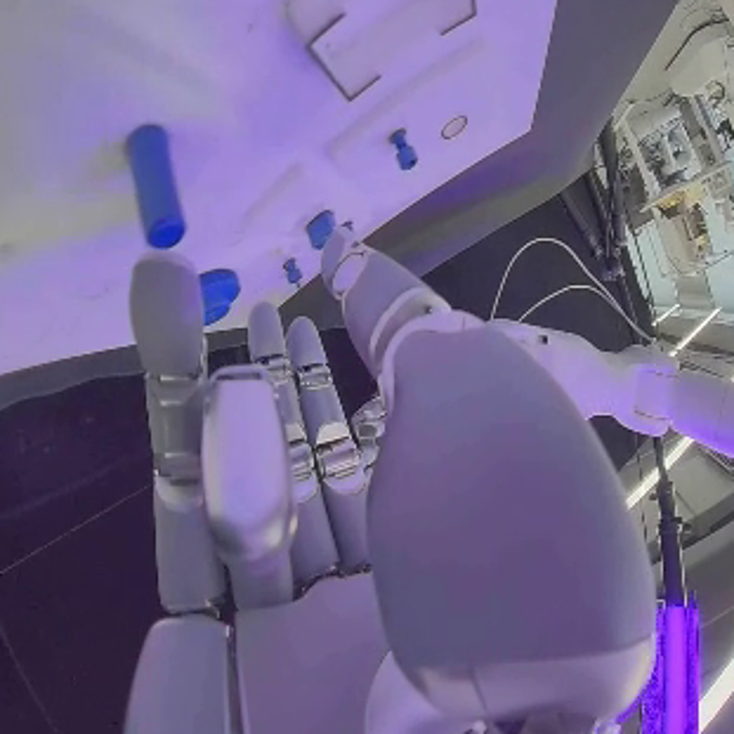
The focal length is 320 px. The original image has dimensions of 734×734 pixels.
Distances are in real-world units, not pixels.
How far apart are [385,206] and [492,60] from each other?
16.0cm

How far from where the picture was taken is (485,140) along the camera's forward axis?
10.26 inches

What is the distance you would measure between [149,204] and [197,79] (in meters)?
0.05

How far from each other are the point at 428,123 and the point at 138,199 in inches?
7.31

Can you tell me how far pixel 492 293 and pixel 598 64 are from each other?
1.792 ft

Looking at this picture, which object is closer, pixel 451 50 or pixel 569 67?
pixel 451 50

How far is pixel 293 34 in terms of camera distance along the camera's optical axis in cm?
10.5

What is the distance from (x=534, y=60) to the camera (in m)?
0.17

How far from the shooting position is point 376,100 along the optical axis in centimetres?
16.0

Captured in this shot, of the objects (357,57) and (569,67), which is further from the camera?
(569,67)

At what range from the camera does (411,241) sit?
47.4 centimetres

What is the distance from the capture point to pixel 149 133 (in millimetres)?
100

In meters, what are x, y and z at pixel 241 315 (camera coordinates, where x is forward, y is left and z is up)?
(0.378, 0.155, 0.052)

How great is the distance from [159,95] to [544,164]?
0.48 m

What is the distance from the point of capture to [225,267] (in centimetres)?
25.6

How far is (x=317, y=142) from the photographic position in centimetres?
17.6

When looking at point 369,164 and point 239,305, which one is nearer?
point 369,164

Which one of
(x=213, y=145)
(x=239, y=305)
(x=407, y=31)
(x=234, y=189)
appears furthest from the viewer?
(x=239, y=305)

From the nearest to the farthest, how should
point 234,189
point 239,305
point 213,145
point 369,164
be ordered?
point 213,145 < point 234,189 < point 369,164 < point 239,305

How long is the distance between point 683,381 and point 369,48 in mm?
561

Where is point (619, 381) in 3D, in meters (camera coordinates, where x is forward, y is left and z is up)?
(0.388, -0.383, -0.015)

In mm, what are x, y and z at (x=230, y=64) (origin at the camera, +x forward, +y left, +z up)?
(104, 59, 99)

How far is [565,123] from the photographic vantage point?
289mm
